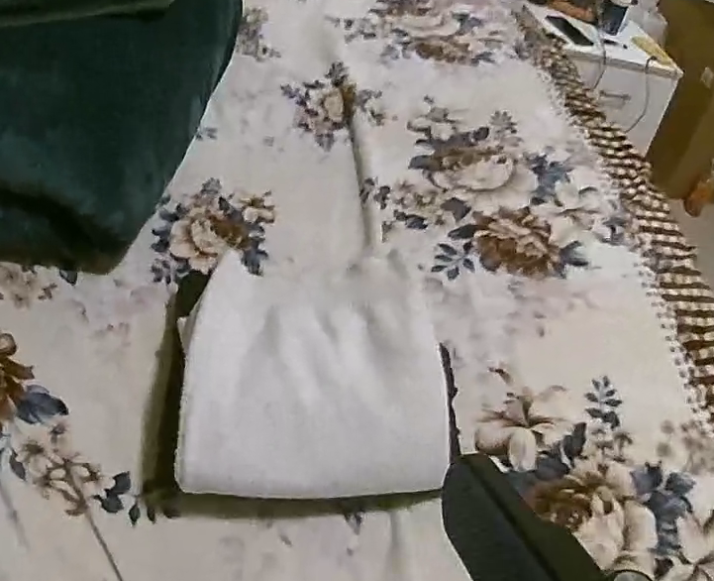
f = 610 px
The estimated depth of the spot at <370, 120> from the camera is 978 mm.
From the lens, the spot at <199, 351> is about 536 mm away.
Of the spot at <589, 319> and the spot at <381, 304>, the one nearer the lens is the spot at <381, 304>.
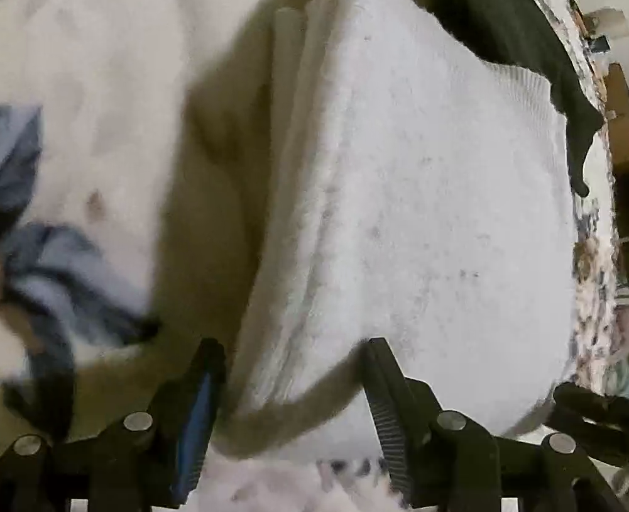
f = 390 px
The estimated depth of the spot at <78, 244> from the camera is 102 mm.
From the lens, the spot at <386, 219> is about 133 mm away.
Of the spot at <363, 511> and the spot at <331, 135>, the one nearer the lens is the spot at <331, 135>.
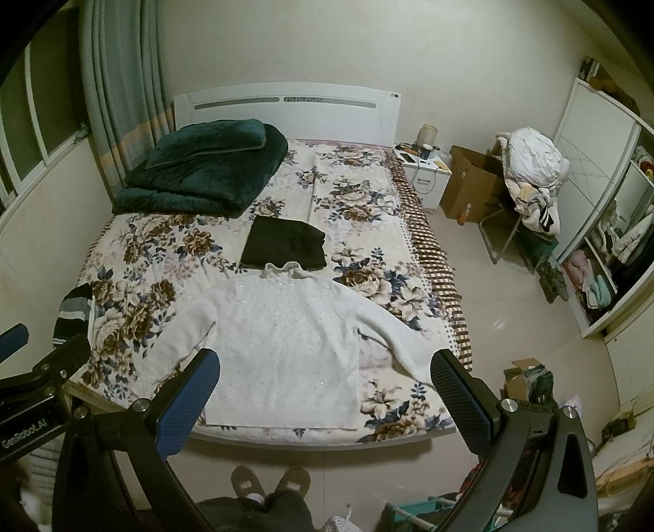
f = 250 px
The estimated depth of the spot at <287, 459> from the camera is 858 mm.
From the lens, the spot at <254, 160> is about 1131 mm away.
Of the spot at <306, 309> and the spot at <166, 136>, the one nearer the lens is the spot at <306, 309>.
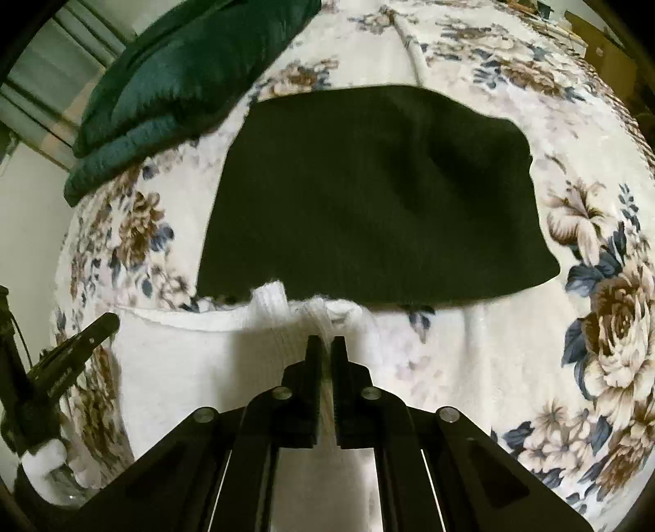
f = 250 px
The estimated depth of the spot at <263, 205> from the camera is 256 mm.
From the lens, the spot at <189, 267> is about 331 mm away.
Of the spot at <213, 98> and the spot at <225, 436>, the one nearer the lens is the spot at <225, 436>.
